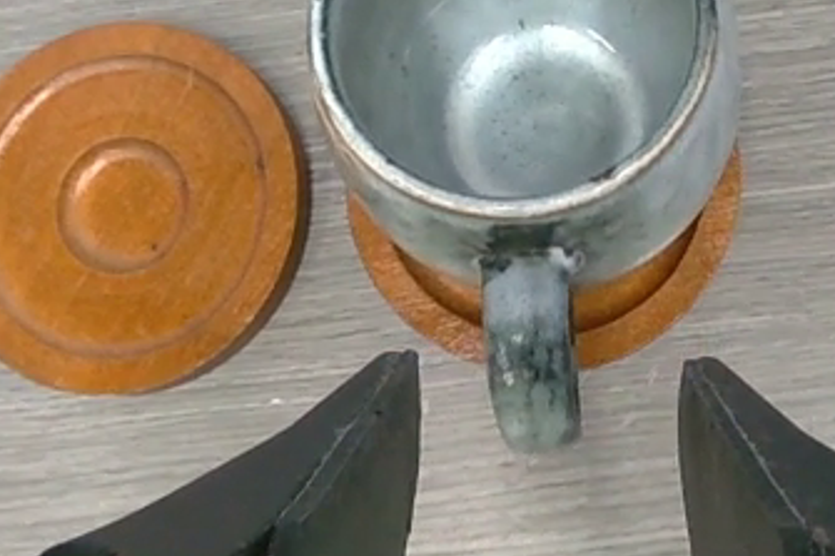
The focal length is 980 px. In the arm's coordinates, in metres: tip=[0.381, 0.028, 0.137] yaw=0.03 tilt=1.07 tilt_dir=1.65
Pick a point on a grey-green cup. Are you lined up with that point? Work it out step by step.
Grey-green cup: at (519, 51)
Where the gripper would land if lowered straight down: (566, 394)
Error right in the image ≈ -0.017 m
Error up in the image ≈ 0.097 m
Image right, in the arm's axes = (cos(yaw), sin(yaw)) = (cos(0.03), sin(0.03)) = (1.000, 0.030)
Image up, in the arm's axes = (-sin(yaw), cos(yaw)) = (-0.030, 1.000)
Move = error right × image right + error up × image up = -0.017 × (1.000, 0.030) + 0.097 × (-0.030, 1.000) = (-0.020, 0.096) m
New position = tip + move = (0.381, 0.028) + (-0.020, 0.096) = (0.361, 0.124) m
Distance to move = √((-0.020)² + 0.096²) = 0.098 m
Lined up (within 0.02 m)? 0.098 ≥ 0.02, so no
